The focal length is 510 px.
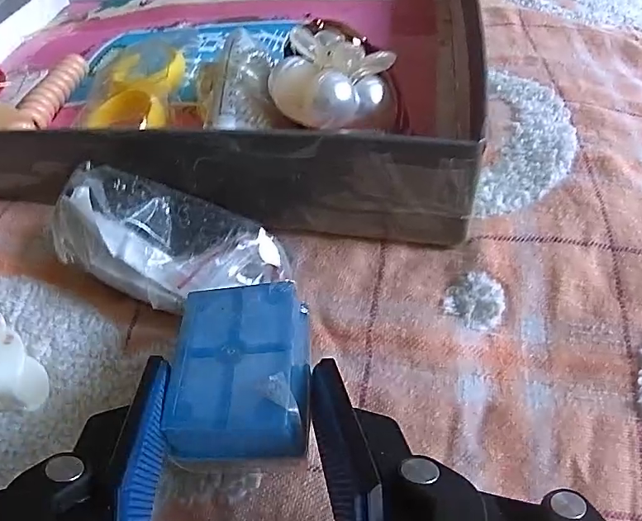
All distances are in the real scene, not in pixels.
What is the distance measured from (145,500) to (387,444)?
0.04m

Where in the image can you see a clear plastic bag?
(155, 234)

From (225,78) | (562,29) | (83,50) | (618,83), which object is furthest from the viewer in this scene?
(83,50)

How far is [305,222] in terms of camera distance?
0.522 ft

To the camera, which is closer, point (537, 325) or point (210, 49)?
point (537, 325)

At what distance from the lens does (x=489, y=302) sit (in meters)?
0.14

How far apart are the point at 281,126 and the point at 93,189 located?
71 millimetres

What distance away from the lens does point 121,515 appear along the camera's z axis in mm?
67

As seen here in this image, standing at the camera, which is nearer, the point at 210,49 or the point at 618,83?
the point at 618,83

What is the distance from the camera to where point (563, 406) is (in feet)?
0.39

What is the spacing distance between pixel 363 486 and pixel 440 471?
0.01m

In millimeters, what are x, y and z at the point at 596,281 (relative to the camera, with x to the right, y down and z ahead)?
(83, 7, 136)

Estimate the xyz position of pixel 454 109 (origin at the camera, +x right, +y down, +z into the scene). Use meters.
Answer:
(0.055, -0.059, 0.193)

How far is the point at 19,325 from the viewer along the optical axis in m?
0.15

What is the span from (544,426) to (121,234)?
0.12m

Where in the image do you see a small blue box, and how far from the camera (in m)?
(238, 375), 0.107 m

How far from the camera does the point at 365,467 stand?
8.2 centimetres

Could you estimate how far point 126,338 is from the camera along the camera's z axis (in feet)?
0.48

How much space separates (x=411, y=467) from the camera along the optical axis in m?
0.08
